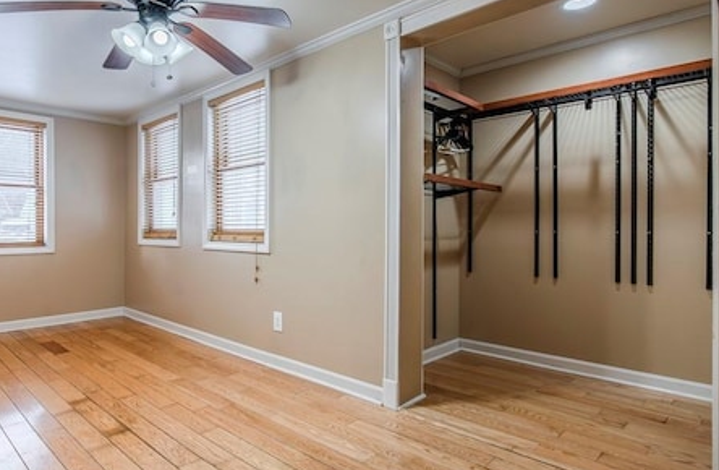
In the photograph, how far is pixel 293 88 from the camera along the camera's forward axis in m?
3.17

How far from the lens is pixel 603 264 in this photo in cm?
336

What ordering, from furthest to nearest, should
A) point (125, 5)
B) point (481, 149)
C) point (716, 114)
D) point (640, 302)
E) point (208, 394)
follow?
point (481, 149)
point (640, 302)
point (208, 394)
point (125, 5)
point (716, 114)

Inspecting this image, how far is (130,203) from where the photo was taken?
491 centimetres

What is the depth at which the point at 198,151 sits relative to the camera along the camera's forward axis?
157 inches

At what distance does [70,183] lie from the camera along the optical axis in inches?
178

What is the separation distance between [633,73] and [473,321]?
7.08 feet

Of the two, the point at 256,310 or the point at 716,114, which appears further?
the point at 256,310

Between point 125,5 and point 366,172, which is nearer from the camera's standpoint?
point 125,5

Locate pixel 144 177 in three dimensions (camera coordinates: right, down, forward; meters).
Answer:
(-2.44, -0.65, 4.70)

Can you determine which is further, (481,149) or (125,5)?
(481,149)

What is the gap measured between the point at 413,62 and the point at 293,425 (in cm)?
222

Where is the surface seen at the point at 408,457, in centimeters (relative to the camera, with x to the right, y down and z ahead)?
(21, 103, 210)

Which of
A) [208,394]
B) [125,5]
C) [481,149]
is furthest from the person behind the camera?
[481,149]

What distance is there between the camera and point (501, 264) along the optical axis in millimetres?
3823

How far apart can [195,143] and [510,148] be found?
2.81 meters

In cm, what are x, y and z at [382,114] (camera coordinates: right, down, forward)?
(12, -73, 267)

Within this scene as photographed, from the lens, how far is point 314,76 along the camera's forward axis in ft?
9.96

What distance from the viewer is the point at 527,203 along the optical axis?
3.68m

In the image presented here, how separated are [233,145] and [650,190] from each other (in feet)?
10.1

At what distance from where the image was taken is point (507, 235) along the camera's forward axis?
3.79 metres

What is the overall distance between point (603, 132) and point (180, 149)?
3.59 metres

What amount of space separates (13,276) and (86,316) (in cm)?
87
